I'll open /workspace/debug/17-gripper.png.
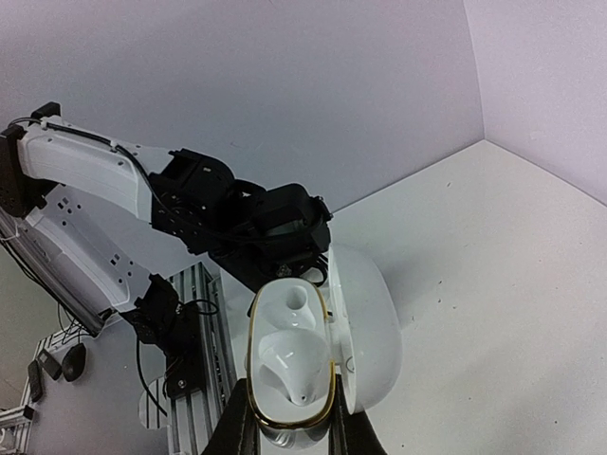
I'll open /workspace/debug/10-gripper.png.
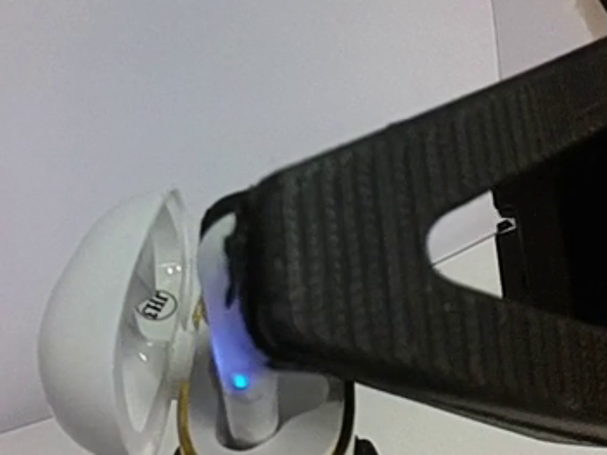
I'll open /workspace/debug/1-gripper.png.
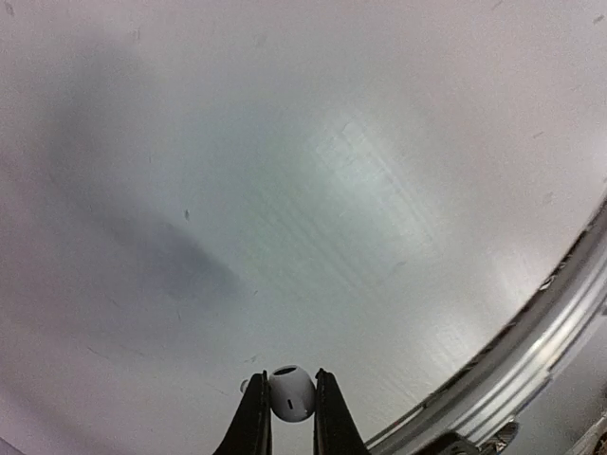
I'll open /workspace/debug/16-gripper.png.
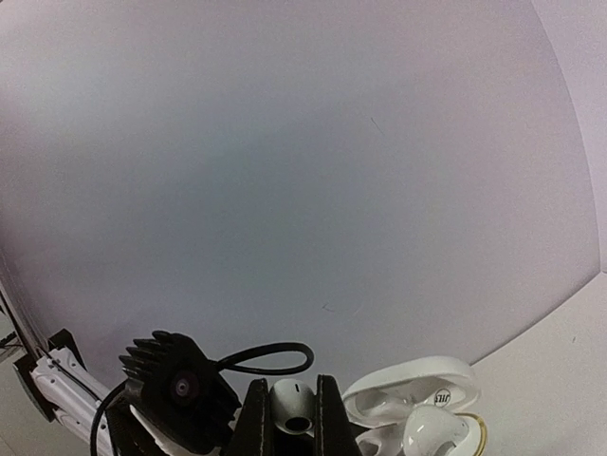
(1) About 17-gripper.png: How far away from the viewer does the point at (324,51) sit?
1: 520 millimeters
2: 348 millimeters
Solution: 1
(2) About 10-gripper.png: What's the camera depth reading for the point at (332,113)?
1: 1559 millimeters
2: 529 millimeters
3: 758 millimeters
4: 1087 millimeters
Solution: 3
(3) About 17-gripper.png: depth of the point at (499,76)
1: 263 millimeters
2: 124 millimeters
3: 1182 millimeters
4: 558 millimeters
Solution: 4
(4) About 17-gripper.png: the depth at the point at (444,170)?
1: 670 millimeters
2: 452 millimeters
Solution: 1
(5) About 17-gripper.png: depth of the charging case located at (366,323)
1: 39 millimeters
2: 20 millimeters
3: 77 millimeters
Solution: 3
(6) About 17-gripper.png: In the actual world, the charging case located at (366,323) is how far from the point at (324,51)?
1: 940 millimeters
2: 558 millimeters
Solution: 2
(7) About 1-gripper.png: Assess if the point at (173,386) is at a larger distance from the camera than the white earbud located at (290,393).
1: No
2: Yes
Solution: 2
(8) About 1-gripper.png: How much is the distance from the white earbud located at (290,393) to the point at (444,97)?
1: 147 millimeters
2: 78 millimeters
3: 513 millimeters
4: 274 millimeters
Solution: 1
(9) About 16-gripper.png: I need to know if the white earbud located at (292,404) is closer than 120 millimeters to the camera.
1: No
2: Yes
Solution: 2
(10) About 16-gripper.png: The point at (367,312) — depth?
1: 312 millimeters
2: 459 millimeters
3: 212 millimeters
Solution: 2
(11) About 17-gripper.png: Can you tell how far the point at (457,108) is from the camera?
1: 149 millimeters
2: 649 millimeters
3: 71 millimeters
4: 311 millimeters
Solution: 2
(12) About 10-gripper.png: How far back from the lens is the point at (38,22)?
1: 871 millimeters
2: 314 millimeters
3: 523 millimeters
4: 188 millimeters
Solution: 3
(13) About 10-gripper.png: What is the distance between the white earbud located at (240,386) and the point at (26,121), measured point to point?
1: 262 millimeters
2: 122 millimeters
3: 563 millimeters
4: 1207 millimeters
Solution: 3
